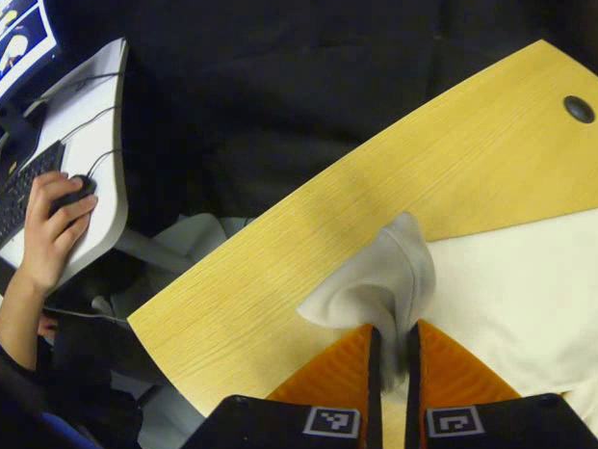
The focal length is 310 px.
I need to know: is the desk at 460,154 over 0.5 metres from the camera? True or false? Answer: False.
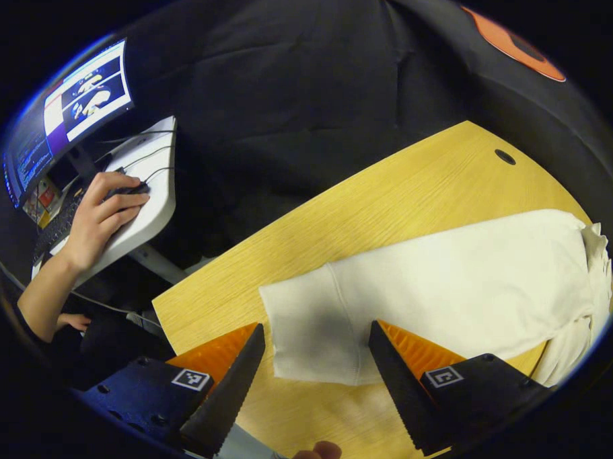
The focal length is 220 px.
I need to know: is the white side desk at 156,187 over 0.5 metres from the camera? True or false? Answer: False.
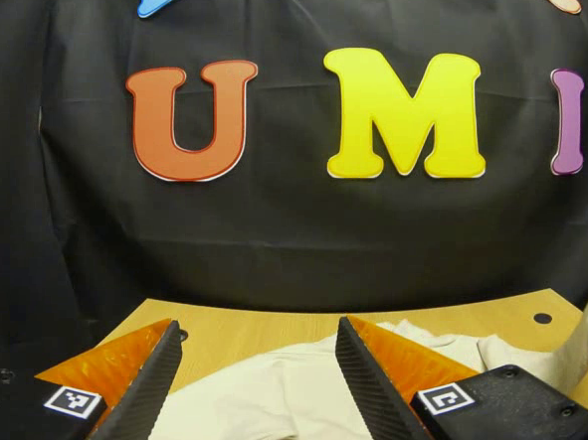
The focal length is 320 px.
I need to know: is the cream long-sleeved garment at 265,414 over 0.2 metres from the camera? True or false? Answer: True.
